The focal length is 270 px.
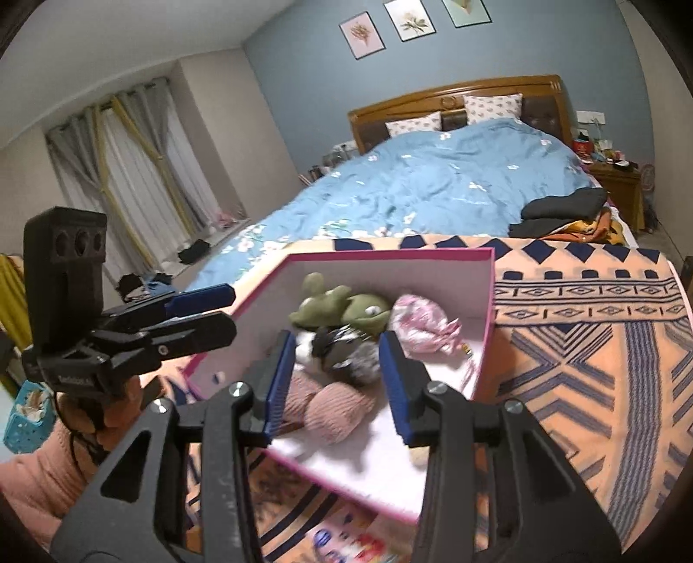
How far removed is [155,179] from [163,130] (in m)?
0.510

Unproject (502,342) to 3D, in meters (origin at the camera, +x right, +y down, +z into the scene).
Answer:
(0.189, 0.080, 0.251)

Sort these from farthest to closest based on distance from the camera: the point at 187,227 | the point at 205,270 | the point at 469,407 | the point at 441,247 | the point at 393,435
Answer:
1. the point at 187,227
2. the point at 205,270
3. the point at 441,247
4. the point at 393,435
5. the point at 469,407

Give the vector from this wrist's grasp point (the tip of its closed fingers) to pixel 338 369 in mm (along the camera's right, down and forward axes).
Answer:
(2, 61, 124)

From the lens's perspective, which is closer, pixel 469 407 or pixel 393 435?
pixel 469 407

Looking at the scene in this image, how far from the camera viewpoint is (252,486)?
215 mm

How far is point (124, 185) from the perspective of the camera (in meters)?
1.791

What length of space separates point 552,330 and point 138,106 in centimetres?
310.2

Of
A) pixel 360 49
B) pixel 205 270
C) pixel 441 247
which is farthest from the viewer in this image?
pixel 360 49

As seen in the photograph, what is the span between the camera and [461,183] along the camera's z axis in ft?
2.785

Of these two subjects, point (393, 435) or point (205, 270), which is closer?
point (393, 435)

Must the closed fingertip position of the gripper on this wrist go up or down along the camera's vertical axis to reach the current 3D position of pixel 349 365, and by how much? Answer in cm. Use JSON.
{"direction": "down", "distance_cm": 5.4}

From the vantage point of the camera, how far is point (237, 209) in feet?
8.130

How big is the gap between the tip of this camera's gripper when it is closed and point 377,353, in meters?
0.143

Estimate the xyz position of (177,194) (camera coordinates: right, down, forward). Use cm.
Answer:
(-154.2, -75.7, 219.7)

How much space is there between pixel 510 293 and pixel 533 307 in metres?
0.042

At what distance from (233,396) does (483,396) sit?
0.244 meters

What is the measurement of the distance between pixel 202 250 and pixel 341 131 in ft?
5.488

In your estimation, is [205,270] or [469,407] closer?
[469,407]

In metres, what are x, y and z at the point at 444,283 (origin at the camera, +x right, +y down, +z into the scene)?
(0.120, 0.013, 0.279)

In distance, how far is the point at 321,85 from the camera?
2.048 meters

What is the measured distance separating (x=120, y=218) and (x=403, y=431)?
2575 mm

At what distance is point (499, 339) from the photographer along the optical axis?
256 millimetres

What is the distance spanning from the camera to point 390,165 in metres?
1.460

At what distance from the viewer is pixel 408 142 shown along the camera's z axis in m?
1.558

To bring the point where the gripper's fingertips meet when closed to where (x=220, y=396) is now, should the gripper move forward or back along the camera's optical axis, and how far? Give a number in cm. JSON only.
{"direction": "back", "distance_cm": 5.7}

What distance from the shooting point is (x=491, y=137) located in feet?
3.729
